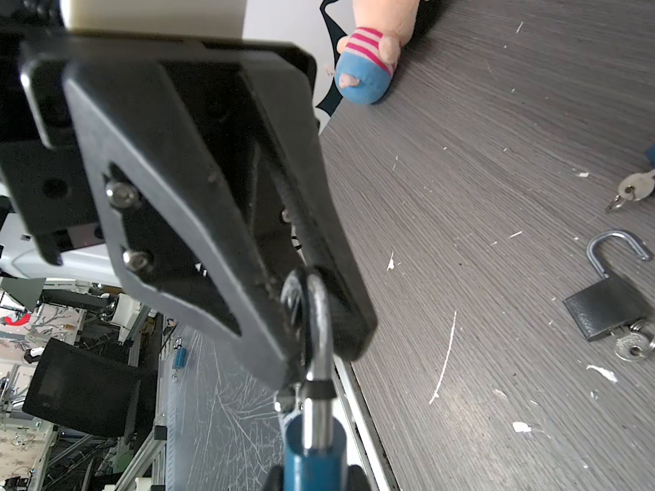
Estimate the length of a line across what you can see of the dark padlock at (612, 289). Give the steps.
Physical size ≈ 5.8 cm
Edge pixels: (590, 241), (628, 324)
Size in pixels = √((628 - 590)² + (324 - 241)²) = 91 px
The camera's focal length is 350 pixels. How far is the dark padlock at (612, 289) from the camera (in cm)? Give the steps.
Distance from the camera = focal length × physical size / size in pixels = 350 × 5.8 / 91 = 22.3 cm
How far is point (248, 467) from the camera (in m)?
0.473
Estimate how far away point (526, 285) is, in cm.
26.5
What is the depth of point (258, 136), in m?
0.093
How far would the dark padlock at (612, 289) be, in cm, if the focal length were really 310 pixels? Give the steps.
Distance from the camera = focal length × physical size / size in pixels = 310 × 5.8 / 91 = 19.8 cm
